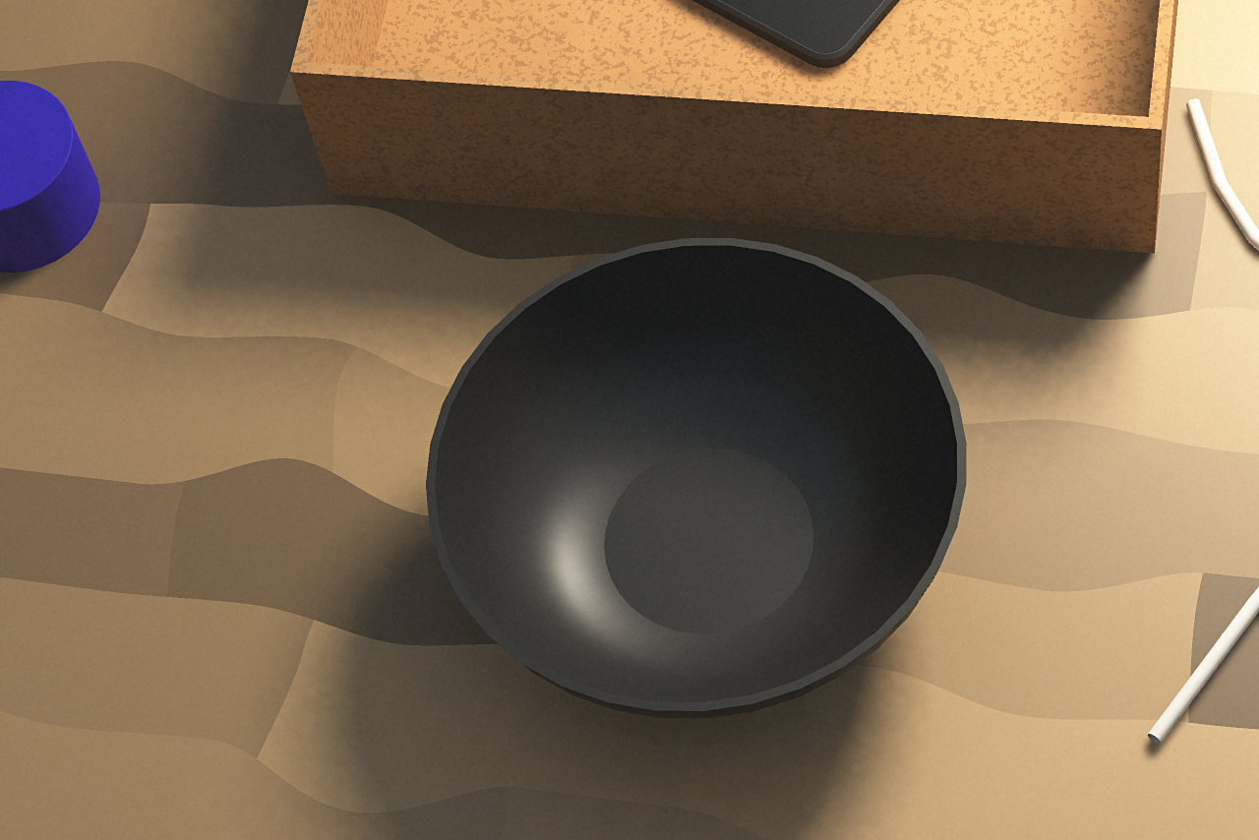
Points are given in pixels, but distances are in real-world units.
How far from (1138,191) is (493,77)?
0.737 ft

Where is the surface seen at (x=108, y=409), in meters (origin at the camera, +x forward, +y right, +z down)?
(1.134, -0.186, -0.004)

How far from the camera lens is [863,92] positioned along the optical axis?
1.163 meters

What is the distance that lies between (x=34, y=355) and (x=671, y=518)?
9.66 inches

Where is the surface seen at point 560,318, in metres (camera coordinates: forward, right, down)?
(1.080, -0.024, -0.035)

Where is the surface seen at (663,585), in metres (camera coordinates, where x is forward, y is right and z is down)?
(1.069, 0.011, 0.056)

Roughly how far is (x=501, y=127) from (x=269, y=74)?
129 mm

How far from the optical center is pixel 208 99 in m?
1.199

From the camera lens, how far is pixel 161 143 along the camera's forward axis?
3.907 feet

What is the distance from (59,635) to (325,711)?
0.100 metres

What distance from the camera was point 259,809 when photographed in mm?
1048

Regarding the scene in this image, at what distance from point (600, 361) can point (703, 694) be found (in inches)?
5.12

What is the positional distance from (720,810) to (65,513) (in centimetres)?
25.9

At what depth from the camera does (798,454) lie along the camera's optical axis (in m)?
1.087

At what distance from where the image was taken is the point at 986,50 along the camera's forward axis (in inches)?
45.93

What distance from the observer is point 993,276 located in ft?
3.676

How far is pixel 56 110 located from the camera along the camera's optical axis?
115.3cm

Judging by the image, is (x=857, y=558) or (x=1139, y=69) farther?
(x=1139, y=69)

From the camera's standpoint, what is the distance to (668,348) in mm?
1096
